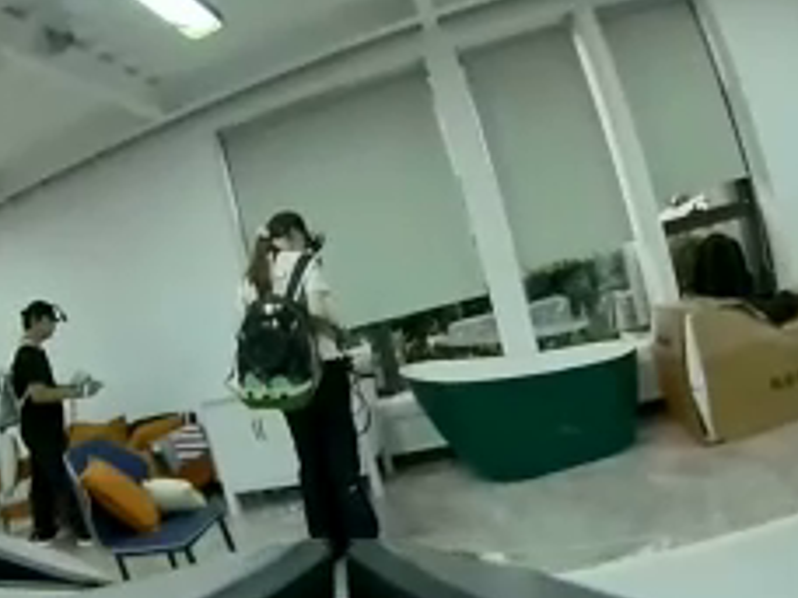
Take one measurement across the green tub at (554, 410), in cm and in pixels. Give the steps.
True size ≈ 102.8 cm
Edges: (434, 425), (636, 402)
Size in pixels = √((636 − 434)² + (425 − 402)²) = 203 px
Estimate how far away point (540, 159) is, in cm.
312.3
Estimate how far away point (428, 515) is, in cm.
239.8
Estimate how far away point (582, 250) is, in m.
3.093
